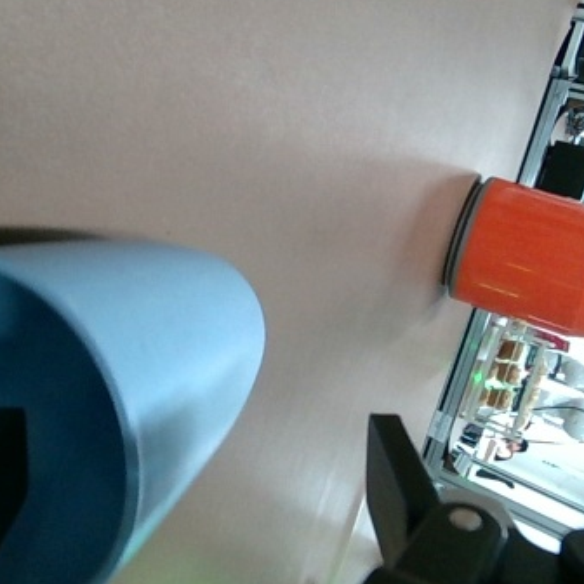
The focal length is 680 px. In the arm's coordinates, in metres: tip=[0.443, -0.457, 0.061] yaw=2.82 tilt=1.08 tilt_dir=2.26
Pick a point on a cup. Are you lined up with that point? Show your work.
Cup: pixel (70, 414)
Where the gripper would land if lowered straight down: (190, 454)
Gap right in the picture: about 0.005 m, ignoring height (the point only appears left of the landing spot because of the viewpoint)
Gap up in the picture: about -0.021 m, ignoring height (the point only appears above the landing spot because of the viewpoint)
Picture right, in the arm's axes = (cos(yaw), sin(yaw)) = (cos(2.82), sin(2.82)) = (-0.949, 0.316)
Picture up, in the arm's axes = (-sin(yaw), cos(yaw)) = (-0.316, -0.949)
Move = gap right * picture right + gap up * picture up = 0.005 * (-0.949, 0.316) + (-0.021) * (-0.316, -0.949) = (0.002, 0.022) m
Target = tip + move = (0.443, -0.457) + (0.002, 0.022) = (0.445, -0.435) m
Length of the move = sqrt(0.002^2 + 0.022^2) = 0.022 m
Lined up (within 0.02 m)? 0.022 >= 0.02, so no
